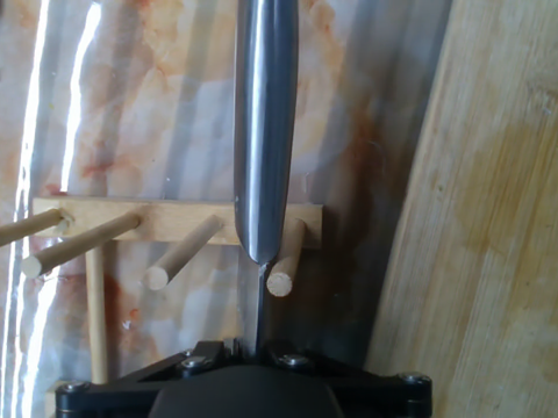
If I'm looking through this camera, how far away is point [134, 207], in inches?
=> 10.9 in from the camera.
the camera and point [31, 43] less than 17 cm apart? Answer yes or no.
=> No.
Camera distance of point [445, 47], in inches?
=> About 9.7 in from the camera.
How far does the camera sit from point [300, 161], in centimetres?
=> The camera is 27.6 cm from point [300, 161].
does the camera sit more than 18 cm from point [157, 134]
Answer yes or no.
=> Yes.
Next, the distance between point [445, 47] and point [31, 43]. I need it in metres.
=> It comes to 0.214 m.
